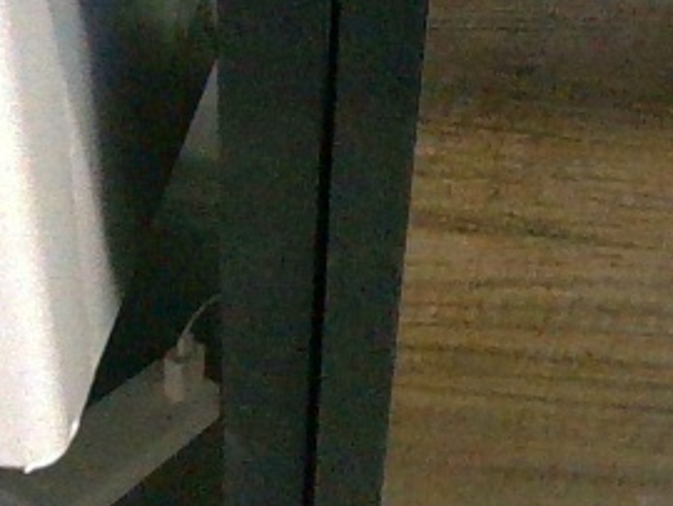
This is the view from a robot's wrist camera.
the point at (x=282, y=402) depth (from camera): 0.407m.
the point at (x=8, y=332) depth (from camera): 0.334m.
the point at (x=629, y=108) depth (from camera): 0.335m.
the point at (x=577, y=464) depth (from camera): 0.425m.
